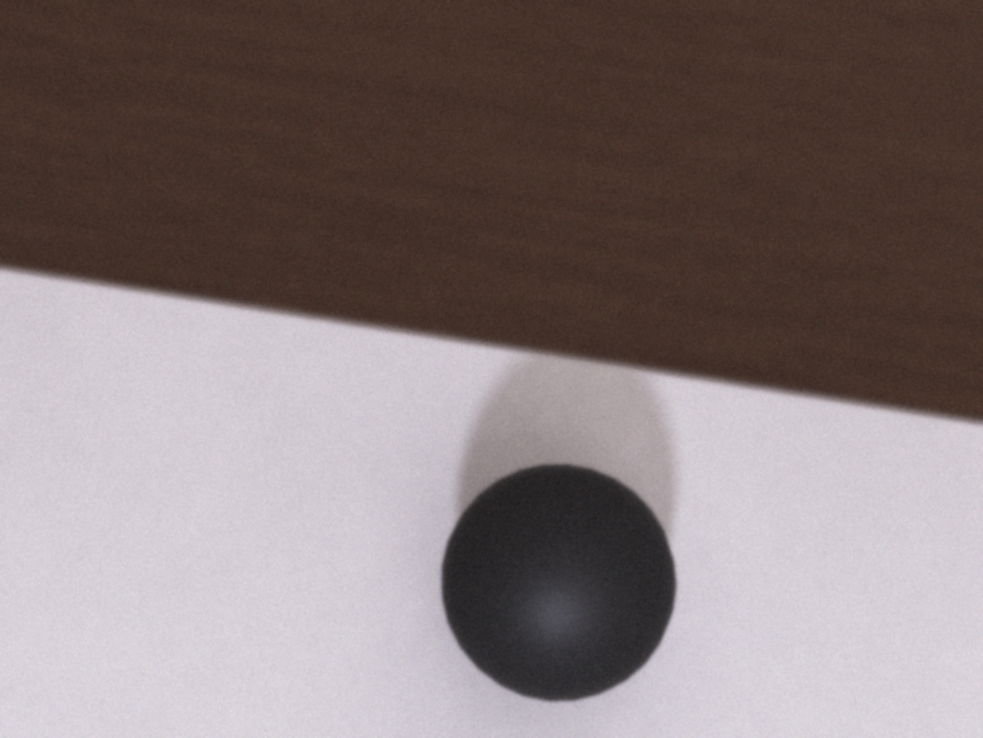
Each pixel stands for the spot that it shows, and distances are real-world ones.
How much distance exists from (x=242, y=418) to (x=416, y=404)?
0.112ft

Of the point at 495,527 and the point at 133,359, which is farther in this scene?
the point at 133,359

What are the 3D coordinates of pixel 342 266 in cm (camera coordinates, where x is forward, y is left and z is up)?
(111.8, 11.6, 8.0)

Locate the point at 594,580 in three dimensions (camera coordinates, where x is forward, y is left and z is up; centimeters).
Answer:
(22.4, -1.6, -3.3)

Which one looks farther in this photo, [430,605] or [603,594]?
[430,605]

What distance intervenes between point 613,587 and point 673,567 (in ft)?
0.057

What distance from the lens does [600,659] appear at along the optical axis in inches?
8.95

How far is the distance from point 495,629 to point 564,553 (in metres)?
0.017

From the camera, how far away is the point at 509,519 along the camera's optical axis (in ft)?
0.754

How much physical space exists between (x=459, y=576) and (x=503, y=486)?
1.7cm

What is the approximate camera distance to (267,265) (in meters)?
1.118

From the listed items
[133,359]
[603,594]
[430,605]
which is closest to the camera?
[603,594]

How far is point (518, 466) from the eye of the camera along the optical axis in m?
0.276

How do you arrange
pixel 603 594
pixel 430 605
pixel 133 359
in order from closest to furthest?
pixel 603 594, pixel 430 605, pixel 133 359

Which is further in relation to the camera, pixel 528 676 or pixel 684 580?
pixel 684 580

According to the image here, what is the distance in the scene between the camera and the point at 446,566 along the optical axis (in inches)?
9.35

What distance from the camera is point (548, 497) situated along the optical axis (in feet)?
0.758

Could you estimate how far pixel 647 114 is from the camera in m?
1.196

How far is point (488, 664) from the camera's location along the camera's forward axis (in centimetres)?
23.3

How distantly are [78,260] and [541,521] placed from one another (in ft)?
3.133

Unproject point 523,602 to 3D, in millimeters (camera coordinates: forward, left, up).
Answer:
(225, -5, -36)

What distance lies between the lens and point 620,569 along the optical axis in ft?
0.742
